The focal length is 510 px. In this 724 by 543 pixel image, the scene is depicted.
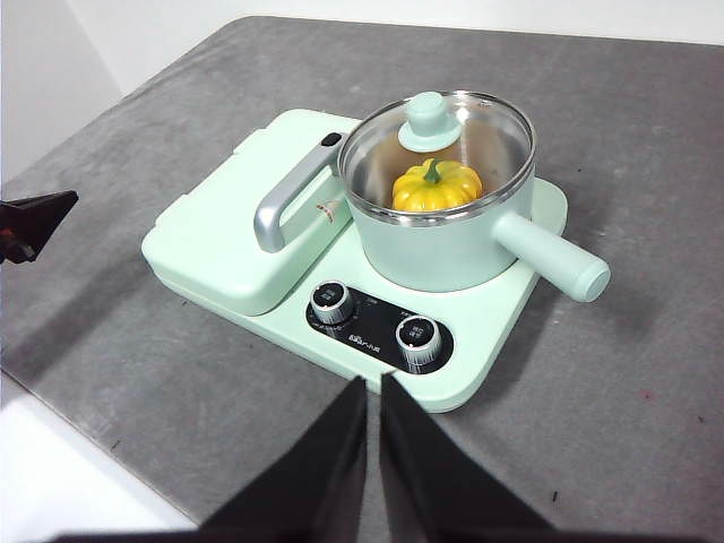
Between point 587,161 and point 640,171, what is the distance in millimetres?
55

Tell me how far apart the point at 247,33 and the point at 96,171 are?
0.42 meters

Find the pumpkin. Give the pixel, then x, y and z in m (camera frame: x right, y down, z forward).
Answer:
[438,187], at (0.058, -0.072, 0.440)

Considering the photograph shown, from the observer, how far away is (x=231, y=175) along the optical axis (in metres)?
0.54

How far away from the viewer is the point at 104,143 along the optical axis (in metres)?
0.83

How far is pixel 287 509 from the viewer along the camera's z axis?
7.0 centimetres

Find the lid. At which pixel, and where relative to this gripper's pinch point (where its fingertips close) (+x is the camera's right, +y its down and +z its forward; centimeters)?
(436, 140), offset (4.9, -12.9, 26.8)

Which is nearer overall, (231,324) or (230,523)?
(230,523)

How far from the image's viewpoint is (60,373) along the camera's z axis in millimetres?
529

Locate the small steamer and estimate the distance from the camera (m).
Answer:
(447, 242), 0.380 m

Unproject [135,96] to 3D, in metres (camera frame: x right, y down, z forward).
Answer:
(-0.423, -0.312, 0.921)

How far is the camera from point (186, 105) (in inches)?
33.89

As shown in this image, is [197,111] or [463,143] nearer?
[463,143]

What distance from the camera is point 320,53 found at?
88.2 cm

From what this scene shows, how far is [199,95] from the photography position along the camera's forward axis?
2.864 feet

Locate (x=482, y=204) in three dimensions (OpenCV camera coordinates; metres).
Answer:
(0.079, -0.047, 0.363)

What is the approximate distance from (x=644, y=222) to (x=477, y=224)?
22.6cm

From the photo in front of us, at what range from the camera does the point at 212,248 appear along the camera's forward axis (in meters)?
0.47

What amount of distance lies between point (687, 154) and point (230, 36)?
2.774ft

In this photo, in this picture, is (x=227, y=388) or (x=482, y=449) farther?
(x=227, y=388)
